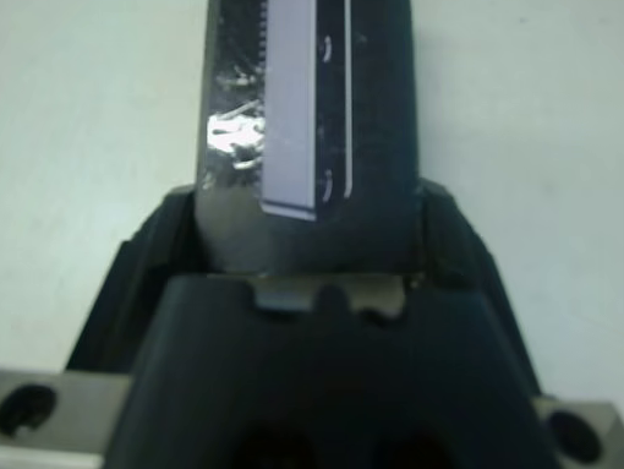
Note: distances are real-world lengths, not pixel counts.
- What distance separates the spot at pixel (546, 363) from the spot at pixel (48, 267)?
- 14.7 centimeters
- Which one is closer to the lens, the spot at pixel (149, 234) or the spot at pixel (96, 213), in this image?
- the spot at pixel (149, 234)
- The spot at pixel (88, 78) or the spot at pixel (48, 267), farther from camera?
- the spot at pixel (88, 78)
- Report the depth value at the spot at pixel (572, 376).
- 10.1 centimeters
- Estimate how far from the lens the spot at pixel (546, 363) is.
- 10.2 centimeters
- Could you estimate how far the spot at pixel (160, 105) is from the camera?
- 12.8 centimeters
